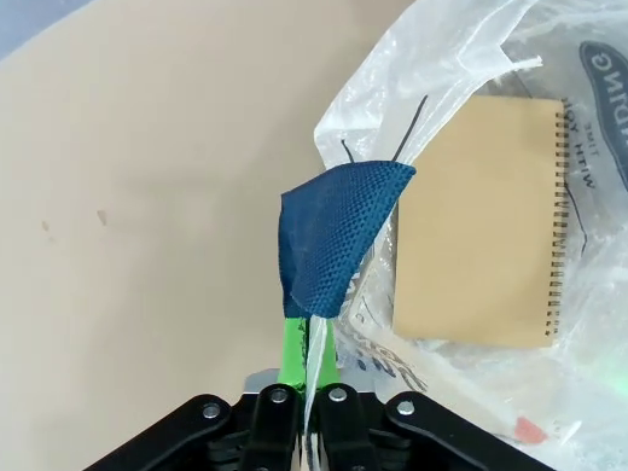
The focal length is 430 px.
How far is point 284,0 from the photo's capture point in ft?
1.18

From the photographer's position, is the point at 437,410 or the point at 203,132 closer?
the point at 437,410

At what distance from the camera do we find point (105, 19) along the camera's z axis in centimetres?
34.0

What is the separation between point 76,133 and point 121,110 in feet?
0.15

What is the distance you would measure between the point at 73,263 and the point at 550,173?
0.38 m

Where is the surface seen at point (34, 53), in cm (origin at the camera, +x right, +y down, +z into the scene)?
(-26.7, -17.6, 33.2)

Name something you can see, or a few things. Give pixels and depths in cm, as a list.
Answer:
- navy strap (333, 232): 11.9 cm
- brown spiral notebook (484, 220): 22.7 cm

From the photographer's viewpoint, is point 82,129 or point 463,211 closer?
point 463,211

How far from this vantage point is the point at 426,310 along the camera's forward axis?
232 mm

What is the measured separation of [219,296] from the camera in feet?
1.20

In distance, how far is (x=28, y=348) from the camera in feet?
1.13

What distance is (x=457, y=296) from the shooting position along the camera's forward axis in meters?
0.23

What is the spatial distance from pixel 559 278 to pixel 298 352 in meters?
0.18

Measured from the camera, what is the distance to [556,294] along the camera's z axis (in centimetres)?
22.3

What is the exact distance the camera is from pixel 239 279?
0.37 metres

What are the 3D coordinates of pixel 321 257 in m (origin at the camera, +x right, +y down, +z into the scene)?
(0.002, 0.006, 0.121)

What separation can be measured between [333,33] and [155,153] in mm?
190

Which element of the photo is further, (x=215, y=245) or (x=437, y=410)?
(x=215, y=245)
